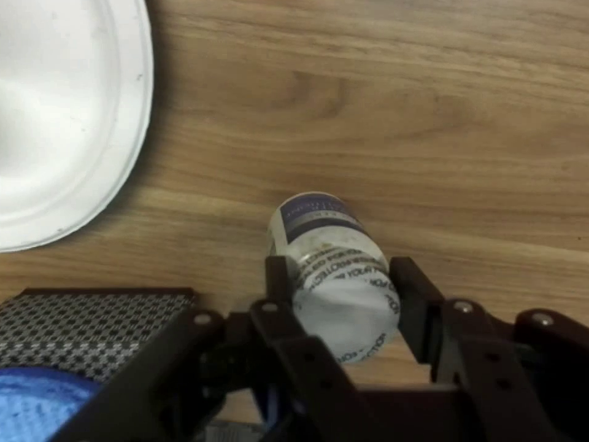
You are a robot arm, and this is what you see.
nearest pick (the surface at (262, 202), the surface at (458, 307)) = The surface at (458, 307)
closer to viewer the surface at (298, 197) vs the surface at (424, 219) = The surface at (298, 197)
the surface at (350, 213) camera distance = 0.21 metres
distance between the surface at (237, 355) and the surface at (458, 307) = 0.06 metres
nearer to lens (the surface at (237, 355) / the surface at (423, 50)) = The surface at (237, 355)
